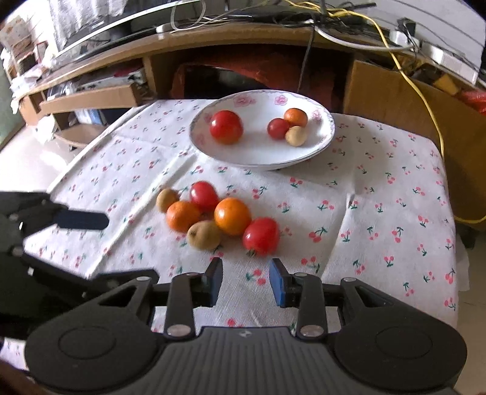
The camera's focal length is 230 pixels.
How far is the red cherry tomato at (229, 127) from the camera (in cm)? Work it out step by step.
Real size ≈ 4.0 cm
Edges: (210, 123), (243, 130)
Size in the image = √((243 − 210)² + (130 − 123)²) = 34 px
Depth = focal length × real size / size in the image = 230 × 4.0 / 34 = 27.1 cm
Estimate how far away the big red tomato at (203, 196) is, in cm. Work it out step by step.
Real size ≈ 2.4 cm
Edges: (196, 205), (213, 186)
Size in the image = √((213 − 196)² + (205 − 186)²) = 25 px
Depth = focal length × real size / size in the image = 230 × 2.4 / 25 = 22.1 cm
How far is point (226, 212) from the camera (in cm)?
18.6
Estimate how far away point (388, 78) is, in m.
0.227
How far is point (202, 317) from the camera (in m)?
0.160
